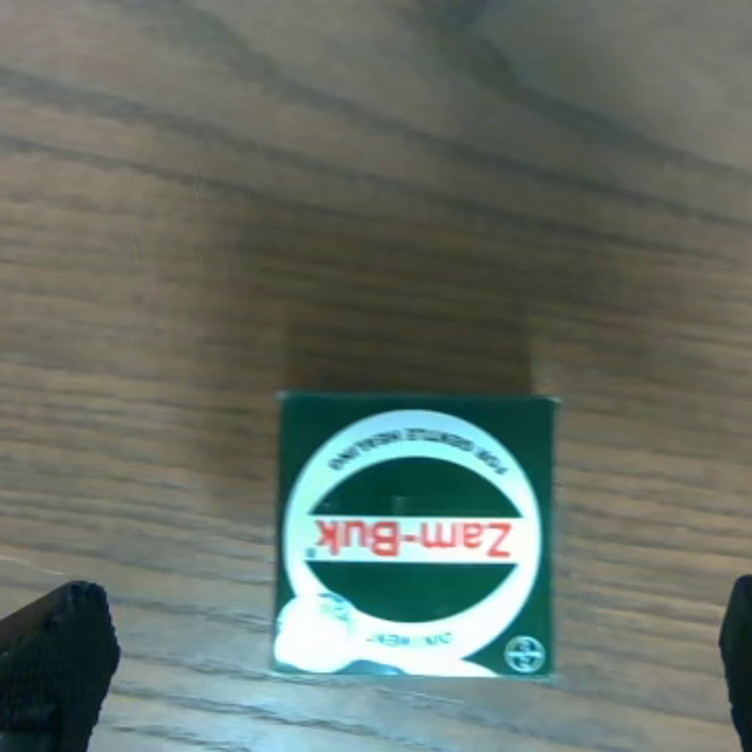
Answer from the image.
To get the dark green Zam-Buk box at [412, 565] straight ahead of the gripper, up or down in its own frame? down
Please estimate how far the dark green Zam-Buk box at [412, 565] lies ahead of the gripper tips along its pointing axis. 4 cm
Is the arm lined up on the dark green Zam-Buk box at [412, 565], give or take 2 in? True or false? true
